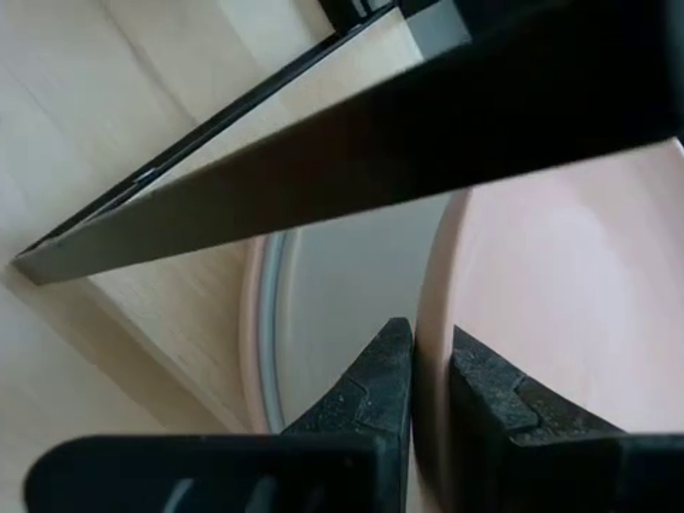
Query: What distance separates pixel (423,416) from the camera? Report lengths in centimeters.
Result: Estimated at 8.2 centimeters.
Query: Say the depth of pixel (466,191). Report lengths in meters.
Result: About 0.099 meters.
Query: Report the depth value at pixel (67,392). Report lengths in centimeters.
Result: Roughly 15.5 centimeters.
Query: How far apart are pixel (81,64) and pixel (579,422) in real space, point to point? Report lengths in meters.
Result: Just about 0.185 meters.
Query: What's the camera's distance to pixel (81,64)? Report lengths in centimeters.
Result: Approximately 16.6 centimeters.
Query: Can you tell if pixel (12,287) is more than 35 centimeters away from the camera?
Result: Nope.
